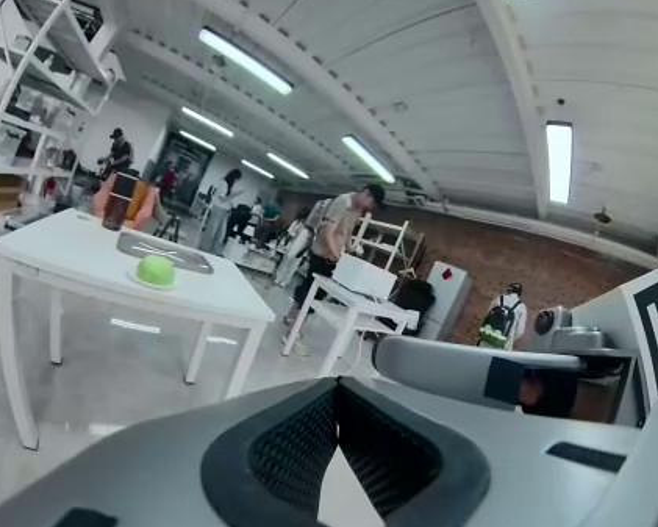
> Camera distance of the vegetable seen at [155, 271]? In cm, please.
55 cm.
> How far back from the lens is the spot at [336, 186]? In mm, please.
6016 mm.
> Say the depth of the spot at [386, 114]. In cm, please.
273 cm.
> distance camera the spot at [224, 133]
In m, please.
5.17 m.
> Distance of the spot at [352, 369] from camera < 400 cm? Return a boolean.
True
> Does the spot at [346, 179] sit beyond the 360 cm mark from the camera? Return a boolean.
True
